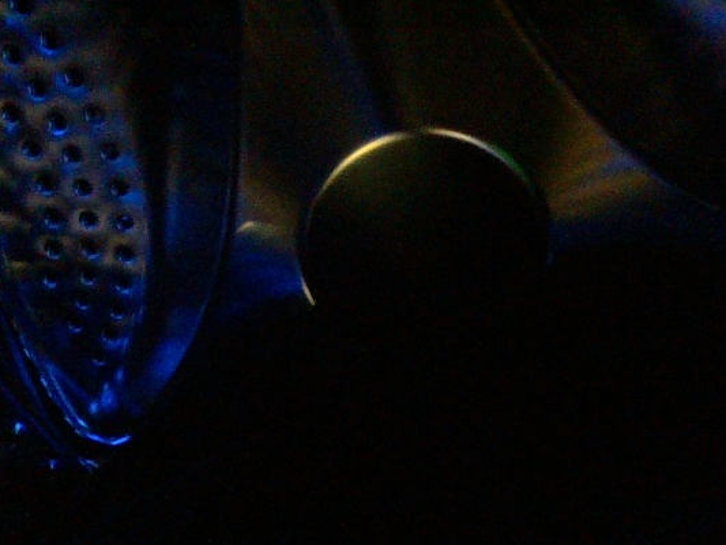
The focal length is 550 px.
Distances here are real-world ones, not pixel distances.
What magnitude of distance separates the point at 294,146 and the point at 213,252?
0.066 metres

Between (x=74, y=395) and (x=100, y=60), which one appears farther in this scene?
(x=74, y=395)

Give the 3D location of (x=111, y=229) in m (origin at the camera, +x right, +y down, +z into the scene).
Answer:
(-0.128, -0.022, 0.272)

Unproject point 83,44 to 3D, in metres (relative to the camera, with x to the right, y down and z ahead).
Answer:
(-0.126, -0.103, 0.244)

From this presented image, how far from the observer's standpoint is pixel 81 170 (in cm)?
26.2

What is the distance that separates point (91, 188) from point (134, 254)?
0.123ft

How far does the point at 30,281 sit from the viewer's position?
0.285 metres

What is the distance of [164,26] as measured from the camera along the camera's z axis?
24.0 centimetres

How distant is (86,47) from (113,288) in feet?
0.386

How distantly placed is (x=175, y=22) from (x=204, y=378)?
172 millimetres

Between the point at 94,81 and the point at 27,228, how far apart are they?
0.280 feet

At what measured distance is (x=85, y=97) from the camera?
24.8cm

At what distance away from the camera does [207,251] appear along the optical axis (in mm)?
263

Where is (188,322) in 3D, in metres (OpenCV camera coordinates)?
(-0.090, 0.026, 0.278)

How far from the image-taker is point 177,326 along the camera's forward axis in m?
0.281

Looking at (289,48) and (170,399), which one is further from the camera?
(170,399)

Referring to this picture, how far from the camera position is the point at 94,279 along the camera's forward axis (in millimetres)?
282

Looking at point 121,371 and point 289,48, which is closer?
point 289,48

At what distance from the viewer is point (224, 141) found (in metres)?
0.248

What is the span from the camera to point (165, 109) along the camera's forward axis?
0.249 m

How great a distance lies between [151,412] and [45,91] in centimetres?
17.4
